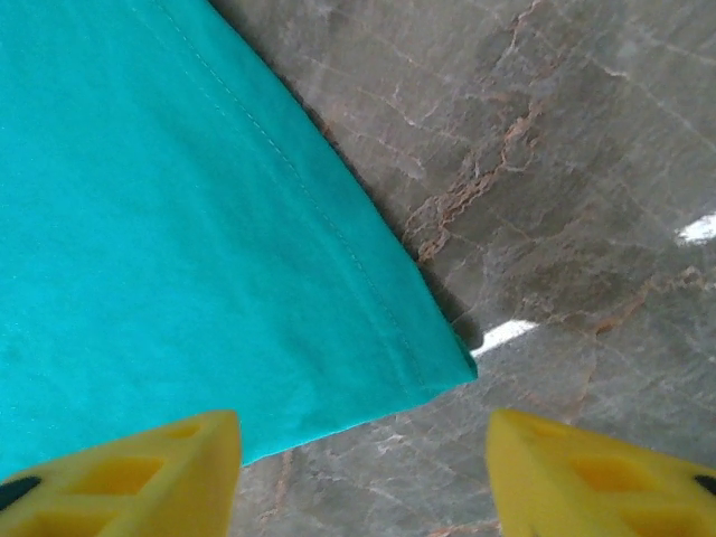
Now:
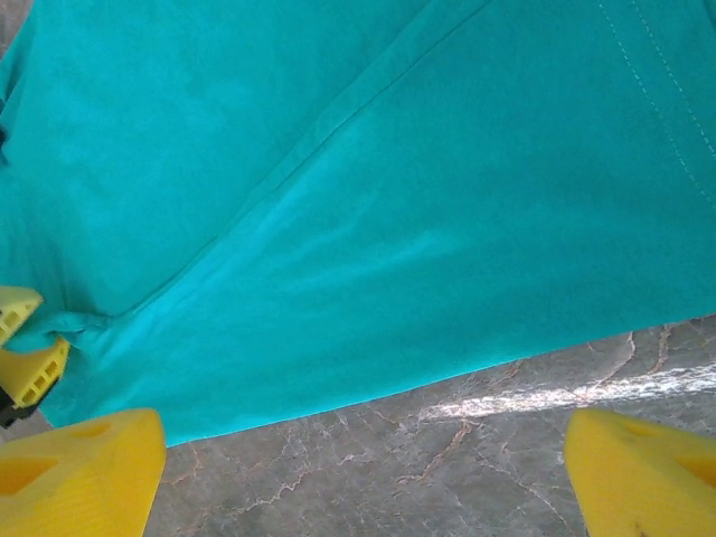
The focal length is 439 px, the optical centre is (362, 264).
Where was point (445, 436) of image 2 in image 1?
[276, 461]
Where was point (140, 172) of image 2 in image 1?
out of view
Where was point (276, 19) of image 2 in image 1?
out of view
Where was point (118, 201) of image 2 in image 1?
out of view
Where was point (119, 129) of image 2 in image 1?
out of view
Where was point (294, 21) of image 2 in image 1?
out of view
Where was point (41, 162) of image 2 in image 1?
out of view
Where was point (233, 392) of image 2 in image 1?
hidden
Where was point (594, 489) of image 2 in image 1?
on the gripper
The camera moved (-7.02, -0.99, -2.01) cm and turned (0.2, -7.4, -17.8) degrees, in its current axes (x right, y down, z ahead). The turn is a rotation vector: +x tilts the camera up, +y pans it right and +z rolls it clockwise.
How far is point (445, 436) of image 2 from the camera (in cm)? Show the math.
In image 1: (276, 461)
Lens distortion: small
Corrected for the turn = (276, 461) rotated by (-0.2, 7.4, 17.8) degrees = (278, 432)
Shift in x = 278 - 445 = -167 px
Pixels from centre = 278 - 362 = -84 px
Depth = (focal length * move right - pixels from centre * move ahead) / shift = (439 * (-7.02) - (-84) * (-2.01)) / (-167) = (-3081.78 - 168.84) / (-167) = -3250.62 / (-167) = 19.5 cm
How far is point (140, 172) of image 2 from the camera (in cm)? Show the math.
In image 1: out of view, so can't triangulate
Estimated depth ~ 26.4 cm
